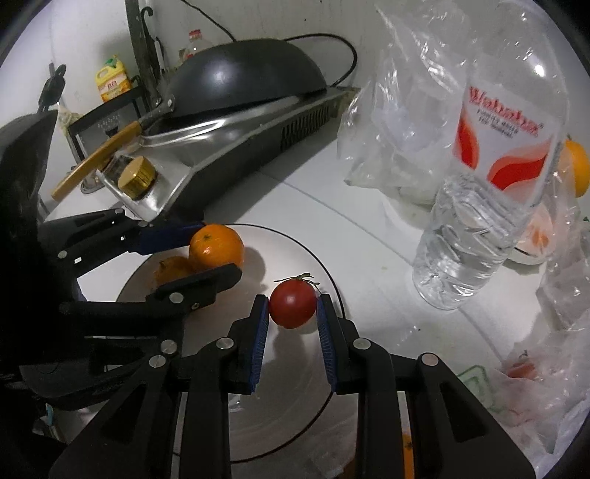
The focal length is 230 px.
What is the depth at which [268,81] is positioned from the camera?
0.826ft

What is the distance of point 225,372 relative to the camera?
0.07 metres

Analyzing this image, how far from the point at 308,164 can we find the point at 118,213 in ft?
0.81

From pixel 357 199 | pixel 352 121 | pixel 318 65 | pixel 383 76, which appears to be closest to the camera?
pixel 383 76

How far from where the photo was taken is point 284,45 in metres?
0.26

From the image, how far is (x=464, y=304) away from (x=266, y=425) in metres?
0.17

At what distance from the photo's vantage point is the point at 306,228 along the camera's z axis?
0.725 feet

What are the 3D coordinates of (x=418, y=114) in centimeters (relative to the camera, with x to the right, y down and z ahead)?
(9.6, -9.5, 13.2)

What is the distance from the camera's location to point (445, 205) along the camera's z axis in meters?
0.11

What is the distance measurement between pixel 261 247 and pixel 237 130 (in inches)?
5.19

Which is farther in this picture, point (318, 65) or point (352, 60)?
point (318, 65)

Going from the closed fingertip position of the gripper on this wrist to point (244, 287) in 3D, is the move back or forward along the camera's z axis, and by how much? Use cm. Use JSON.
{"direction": "forward", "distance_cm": 4.4}

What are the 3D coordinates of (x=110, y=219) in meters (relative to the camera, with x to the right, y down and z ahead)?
(-0.127, -0.015, 0.121)

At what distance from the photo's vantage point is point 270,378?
4.91 inches

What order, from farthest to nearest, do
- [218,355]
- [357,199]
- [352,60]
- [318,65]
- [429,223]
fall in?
1. [318,65]
2. [352,60]
3. [357,199]
4. [429,223]
5. [218,355]

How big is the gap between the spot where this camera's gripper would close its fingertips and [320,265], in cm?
3.3

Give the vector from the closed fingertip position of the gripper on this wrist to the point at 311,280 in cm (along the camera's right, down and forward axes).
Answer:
(1.2, -1.0, 2.0)

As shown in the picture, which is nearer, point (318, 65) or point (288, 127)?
point (288, 127)

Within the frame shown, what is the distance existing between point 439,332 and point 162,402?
0.571 feet

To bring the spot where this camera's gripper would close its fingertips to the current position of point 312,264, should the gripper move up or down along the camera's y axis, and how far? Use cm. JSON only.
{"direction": "up", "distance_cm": 2.1}

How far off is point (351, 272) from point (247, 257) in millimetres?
85

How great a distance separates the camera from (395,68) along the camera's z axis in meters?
0.14

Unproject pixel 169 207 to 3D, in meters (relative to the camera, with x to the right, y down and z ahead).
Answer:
(-0.098, -0.027, 0.163)

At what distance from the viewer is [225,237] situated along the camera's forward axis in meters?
0.14

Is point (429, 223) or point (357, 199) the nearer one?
point (429, 223)

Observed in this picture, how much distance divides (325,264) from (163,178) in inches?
6.52

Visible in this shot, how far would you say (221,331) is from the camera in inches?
5.90
